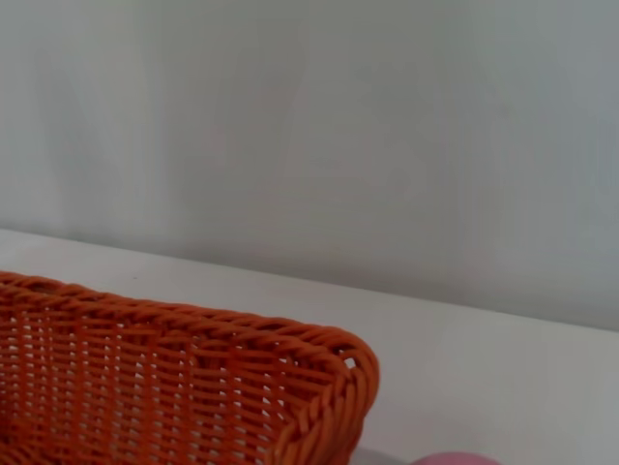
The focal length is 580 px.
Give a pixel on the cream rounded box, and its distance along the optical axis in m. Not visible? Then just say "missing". missing
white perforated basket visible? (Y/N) N
